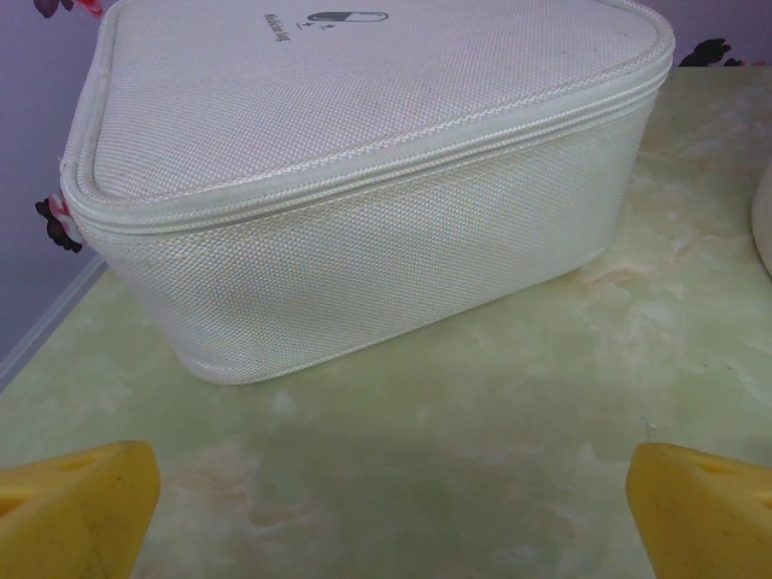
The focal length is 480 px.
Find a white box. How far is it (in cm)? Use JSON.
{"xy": [362, 181], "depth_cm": 14.7}
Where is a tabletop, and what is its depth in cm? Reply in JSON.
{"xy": [507, 398], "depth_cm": 18.2}
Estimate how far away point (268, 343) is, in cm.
18.2
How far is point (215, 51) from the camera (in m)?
0.208
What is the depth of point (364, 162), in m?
0.145
